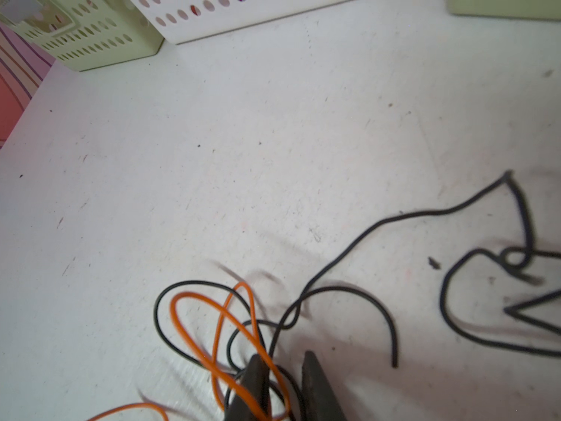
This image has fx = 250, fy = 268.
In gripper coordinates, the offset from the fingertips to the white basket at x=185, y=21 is 7.2 centimeters to the left, 13.3 centimeters up and 18.7 centimeters forward.
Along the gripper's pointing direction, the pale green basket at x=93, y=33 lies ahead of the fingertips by 24.3 centimeters.
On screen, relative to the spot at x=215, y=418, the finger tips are higher.
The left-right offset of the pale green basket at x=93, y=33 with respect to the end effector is 18.2 centimeters to the left.
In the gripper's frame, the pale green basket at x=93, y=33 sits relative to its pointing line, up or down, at 13.3 centimeters up.
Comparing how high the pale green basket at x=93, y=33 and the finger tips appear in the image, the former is higher.
